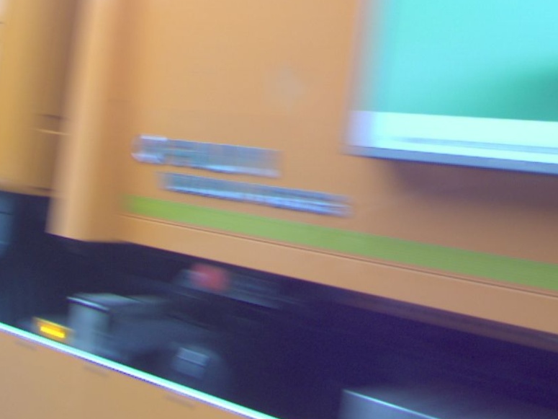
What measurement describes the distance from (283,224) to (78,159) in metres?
0.77

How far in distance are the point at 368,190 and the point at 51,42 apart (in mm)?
1270

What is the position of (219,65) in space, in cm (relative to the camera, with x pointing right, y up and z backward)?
(-14, 35, -184)

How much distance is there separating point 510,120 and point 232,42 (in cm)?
74

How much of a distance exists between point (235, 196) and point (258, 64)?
15.3 inches

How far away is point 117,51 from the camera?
231 centimetres

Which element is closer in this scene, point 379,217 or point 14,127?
point 379,217

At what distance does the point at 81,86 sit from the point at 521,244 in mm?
1445

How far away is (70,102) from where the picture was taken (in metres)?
2.29

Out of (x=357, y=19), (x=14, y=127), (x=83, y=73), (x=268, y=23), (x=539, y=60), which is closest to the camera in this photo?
(x=539, y=60)

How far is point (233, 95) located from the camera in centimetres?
182

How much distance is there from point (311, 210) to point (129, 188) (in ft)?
2.66

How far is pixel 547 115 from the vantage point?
134 cm

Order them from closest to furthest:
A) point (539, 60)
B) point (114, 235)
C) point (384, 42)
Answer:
point (539, 60) < point (384, 42) < point (114, 235)

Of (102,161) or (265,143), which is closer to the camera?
(265,143)

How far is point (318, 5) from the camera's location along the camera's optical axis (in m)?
1.63

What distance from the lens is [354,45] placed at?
151cm

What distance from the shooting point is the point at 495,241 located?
1.49 meters

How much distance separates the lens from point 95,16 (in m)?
2.29

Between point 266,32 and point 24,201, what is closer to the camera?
point 266,32

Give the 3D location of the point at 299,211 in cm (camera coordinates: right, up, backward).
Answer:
(5, 0, -172)

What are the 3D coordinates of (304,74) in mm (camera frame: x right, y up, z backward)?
(69, 333, -1845)

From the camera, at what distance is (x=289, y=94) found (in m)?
1.73
